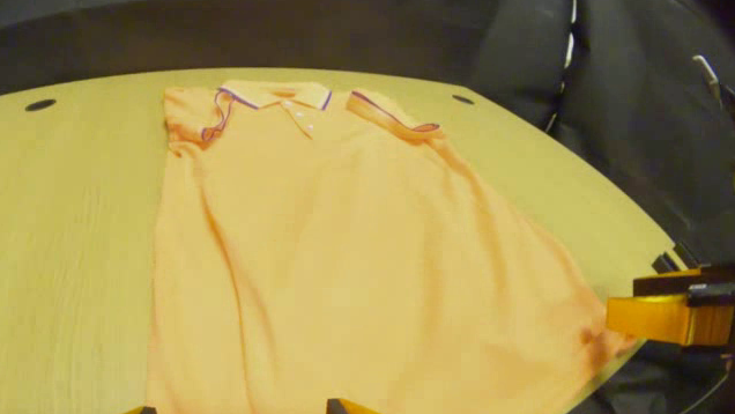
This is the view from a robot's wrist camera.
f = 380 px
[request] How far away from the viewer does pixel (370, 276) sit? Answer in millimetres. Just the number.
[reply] 258
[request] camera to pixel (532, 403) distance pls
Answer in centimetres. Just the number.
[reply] 19.5
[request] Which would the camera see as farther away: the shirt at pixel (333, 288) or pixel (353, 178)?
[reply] pixel (353, 178)
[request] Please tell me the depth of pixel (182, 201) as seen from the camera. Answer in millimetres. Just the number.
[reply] 274
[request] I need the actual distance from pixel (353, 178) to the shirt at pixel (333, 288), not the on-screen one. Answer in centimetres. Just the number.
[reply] 16.3
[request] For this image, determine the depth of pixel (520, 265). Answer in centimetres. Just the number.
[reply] 31.1
